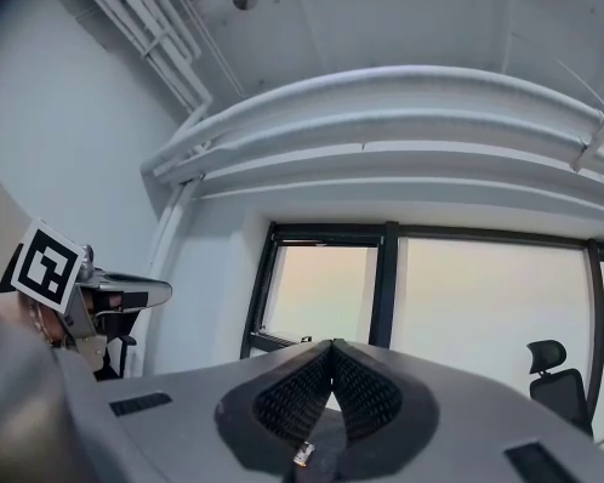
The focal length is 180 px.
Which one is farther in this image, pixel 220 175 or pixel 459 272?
pixel 220 175

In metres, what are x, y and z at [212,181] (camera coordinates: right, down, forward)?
(-0.747, -0.495, 1.461)

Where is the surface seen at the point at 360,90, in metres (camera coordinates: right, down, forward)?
(0.201, -0.589, 0.572)

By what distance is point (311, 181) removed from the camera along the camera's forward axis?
1.122 m

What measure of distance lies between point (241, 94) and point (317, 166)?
1448mm

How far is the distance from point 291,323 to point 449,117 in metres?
1.433

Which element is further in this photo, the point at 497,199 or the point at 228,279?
the point at 228,279

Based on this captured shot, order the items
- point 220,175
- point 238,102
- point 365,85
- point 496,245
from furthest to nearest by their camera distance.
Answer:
point 238,102 → point 220,175 → point 496,245 → point 365,85

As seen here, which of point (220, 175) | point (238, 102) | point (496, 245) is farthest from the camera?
point (238, 102)

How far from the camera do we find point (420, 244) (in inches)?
38.86

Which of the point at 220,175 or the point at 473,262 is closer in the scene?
the point at 473,262

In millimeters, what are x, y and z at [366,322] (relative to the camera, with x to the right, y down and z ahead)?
(377, 485, 983)

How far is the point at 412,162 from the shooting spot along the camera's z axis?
82.3 cm

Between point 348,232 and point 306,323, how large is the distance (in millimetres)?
665

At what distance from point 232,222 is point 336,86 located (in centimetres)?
103.4

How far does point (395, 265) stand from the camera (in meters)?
0.940

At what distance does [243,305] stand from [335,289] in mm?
631

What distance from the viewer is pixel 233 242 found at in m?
1.206

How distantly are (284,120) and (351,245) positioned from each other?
0.846m

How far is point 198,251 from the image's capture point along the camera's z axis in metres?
1.342

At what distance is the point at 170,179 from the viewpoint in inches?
56.77

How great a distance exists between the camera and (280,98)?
69.7 cm

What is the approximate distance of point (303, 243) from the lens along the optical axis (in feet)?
4.231
